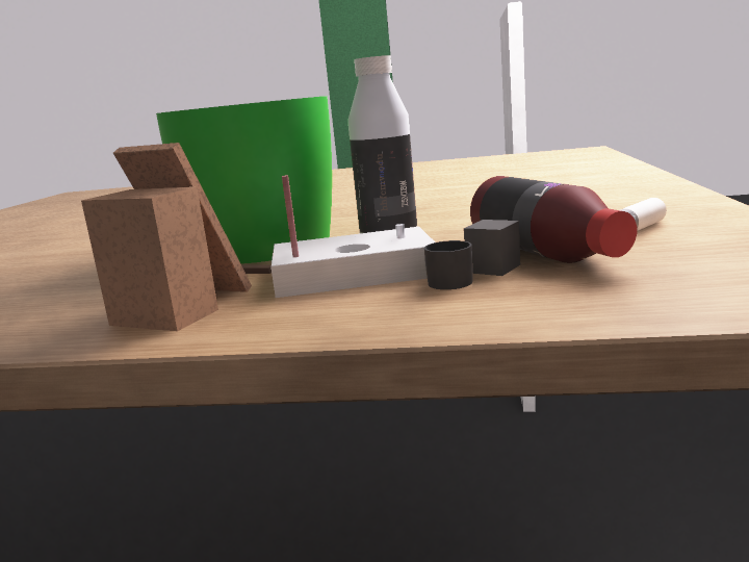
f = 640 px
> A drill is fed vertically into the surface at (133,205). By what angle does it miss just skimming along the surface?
0°
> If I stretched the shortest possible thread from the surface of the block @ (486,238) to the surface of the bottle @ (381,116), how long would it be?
4 inches
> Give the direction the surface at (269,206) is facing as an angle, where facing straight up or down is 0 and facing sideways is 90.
82°
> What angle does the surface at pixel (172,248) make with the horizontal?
90°
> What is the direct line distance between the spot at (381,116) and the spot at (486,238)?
6 inches
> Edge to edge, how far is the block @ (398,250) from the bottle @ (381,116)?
1 inch
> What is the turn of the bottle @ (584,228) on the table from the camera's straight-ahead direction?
21°
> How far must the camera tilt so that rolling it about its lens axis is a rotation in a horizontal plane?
74°
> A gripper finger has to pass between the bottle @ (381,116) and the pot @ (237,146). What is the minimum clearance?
1 inch
